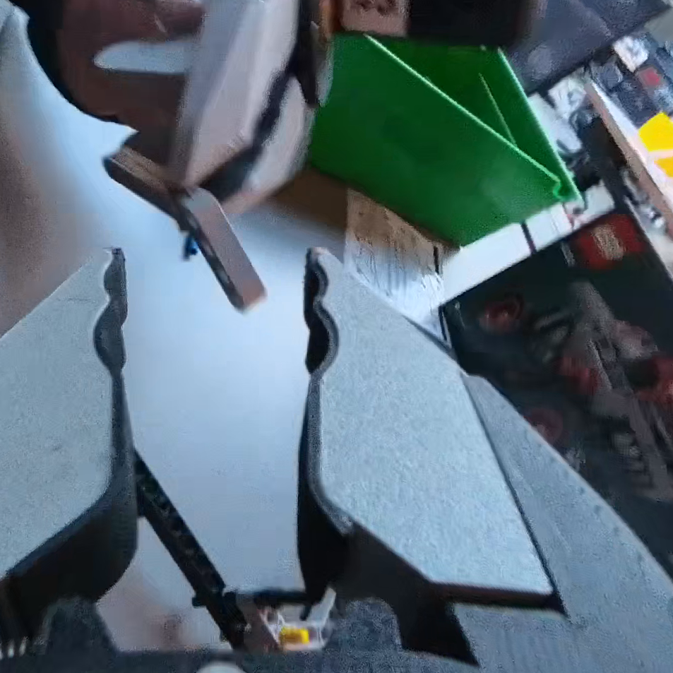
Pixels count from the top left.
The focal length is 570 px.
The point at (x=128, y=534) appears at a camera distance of 2.7 inches.
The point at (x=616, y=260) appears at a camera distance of 15.7 inches.
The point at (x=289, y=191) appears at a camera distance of 15.8 inches.
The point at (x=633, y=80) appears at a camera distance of 165.7 inches.
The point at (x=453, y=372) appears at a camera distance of 4.0 inches.
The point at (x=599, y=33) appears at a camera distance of 61.8 inches.
